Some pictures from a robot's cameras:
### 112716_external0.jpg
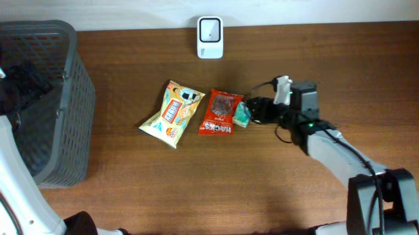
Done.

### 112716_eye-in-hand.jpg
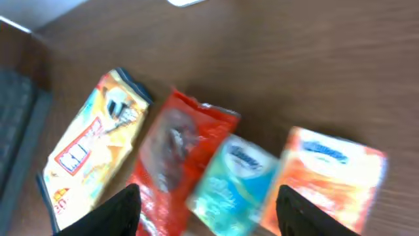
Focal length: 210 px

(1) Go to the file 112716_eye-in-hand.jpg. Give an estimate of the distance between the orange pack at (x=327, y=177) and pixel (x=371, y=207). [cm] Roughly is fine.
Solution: 4 centimetres
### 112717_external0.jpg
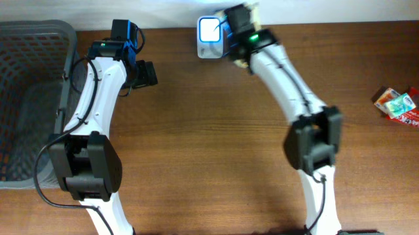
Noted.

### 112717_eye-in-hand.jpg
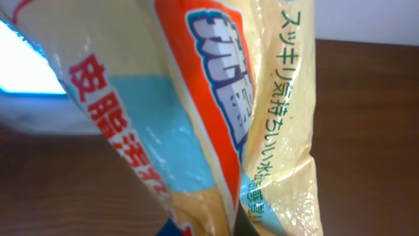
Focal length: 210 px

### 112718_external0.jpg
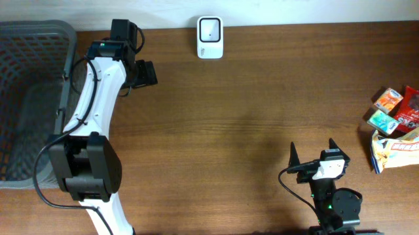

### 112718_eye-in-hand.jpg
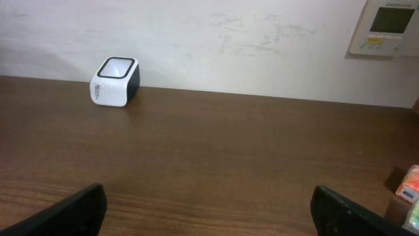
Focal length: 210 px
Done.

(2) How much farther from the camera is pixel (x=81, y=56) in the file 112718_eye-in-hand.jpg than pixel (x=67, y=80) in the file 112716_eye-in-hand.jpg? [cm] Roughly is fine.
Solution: 13 centimetres
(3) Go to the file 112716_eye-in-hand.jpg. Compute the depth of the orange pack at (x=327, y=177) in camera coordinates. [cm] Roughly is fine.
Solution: 13 centimetres
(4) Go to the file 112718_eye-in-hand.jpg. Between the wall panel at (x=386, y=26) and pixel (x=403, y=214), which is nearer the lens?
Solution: Pixel (x=403, y=214)
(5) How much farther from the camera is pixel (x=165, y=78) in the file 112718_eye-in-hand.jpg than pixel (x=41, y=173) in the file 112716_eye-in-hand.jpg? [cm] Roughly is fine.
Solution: 21 centimetres
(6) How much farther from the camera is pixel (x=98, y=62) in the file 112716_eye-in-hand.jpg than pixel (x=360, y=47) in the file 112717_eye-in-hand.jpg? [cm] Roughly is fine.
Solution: 8 centimetres
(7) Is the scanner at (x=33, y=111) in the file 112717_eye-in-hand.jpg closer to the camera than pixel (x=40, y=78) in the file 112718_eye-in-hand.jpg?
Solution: Yes
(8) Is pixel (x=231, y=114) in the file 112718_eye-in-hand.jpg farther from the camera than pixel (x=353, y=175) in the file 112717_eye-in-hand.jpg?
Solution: Yes
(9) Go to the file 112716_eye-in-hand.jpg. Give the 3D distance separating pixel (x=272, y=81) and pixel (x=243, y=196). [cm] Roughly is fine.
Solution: 11 centimetres
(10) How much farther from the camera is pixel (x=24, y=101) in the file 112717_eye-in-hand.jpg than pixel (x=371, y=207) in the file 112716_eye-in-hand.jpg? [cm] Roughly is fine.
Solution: 10 centimetres
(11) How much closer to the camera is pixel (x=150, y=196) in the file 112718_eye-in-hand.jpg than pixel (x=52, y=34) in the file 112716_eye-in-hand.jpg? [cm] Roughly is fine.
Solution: 34 centimetres
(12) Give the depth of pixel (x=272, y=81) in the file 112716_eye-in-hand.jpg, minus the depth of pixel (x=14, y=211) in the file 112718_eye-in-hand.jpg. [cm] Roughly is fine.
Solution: -6 centimetres
